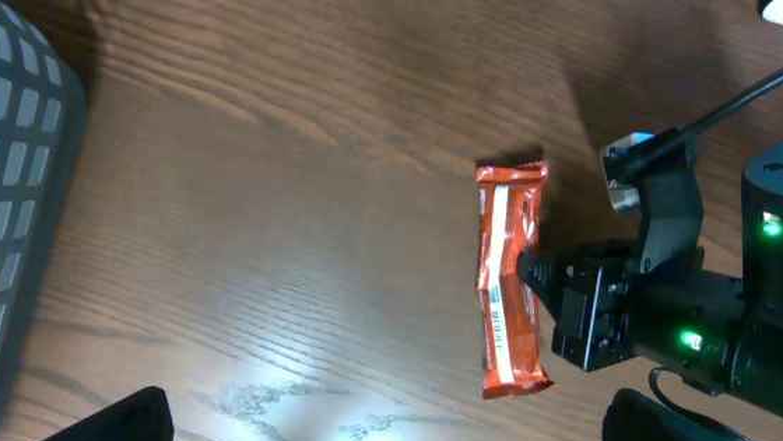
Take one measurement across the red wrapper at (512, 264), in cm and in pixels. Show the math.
Actual span: about 17.8 cm
Endpoints: (511, 169), (515, 394)
Span in pixels = sqrt((515 - 511)^2 + (394 - 169)^2) = 225 px
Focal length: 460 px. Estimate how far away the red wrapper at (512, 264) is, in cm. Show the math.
Distance from the camera = focal length * actual span / span in pixels = 460 * 17.8 / 225 = 36.4 cm
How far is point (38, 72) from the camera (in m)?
0.27
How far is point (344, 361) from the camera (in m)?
0.36
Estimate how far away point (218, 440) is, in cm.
36.6
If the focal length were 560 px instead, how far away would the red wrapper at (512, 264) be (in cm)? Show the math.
Distance from the camera = focal length * actual span / span in pixels = 560 * 17.8 / 225 = 44.3 cm
